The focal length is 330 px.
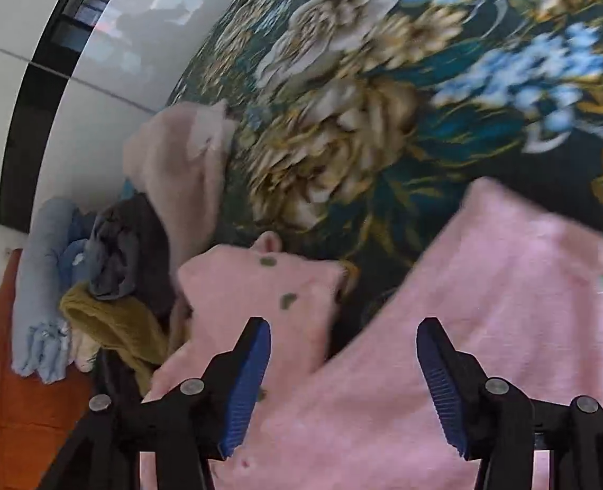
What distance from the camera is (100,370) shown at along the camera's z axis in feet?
2.499

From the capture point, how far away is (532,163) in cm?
15.0

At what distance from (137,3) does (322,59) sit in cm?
140.2

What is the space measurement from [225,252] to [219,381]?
22.3 centimetres

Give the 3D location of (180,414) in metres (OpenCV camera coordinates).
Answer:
(-0.032, 0.042, 0.070)

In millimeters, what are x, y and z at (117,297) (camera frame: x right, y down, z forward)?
(-254, 70, 390)

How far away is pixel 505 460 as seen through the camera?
46 mm

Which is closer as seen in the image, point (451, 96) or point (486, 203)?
point (486, 203)

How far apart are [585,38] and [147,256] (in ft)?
1.794

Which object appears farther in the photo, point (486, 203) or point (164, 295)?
point (164, 295)

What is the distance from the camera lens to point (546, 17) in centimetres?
14.3

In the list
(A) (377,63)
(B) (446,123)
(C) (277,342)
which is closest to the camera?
(B) (446,123)

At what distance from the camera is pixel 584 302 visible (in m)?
0.103

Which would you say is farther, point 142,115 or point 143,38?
point 142,115

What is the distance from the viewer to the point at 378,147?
25.1 cm

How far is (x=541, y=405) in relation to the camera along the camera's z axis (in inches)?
2.44

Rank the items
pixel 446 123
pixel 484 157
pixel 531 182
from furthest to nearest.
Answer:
pixel 446 123
pixel 484 157
pixel 531 182

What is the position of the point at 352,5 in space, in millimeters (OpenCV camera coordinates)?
(57, -321, 344)

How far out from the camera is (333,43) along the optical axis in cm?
35.0

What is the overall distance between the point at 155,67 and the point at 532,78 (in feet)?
5.403

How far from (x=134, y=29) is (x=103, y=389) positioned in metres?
1.492

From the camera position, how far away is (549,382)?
10.8 cm

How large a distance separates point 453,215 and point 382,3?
28.8cm
